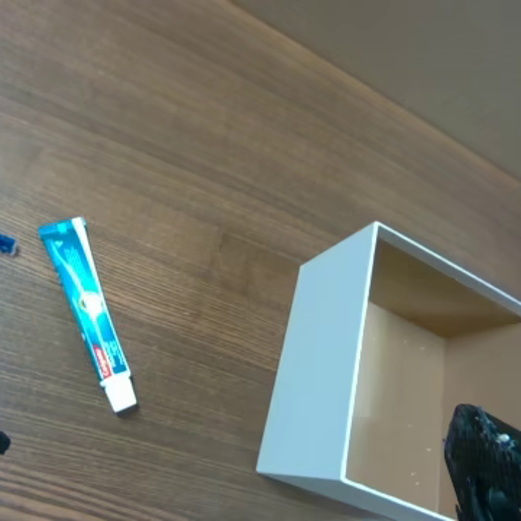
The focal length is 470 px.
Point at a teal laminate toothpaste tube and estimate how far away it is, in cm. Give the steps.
Pixel: (64, 236)
Opposite edges: (60, 221), (123, 411)
Size in the image = sqrt((123 - 60)^2 + (411 - 221)^2) = 200 px
Physical size: about 14.5 cm
Distance = focal length * physical size / size in the image = 470 * 14.5 / 200 = 34.1 cm
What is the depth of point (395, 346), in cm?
45.2
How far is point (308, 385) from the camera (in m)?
0.334
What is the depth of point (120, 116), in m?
0.411
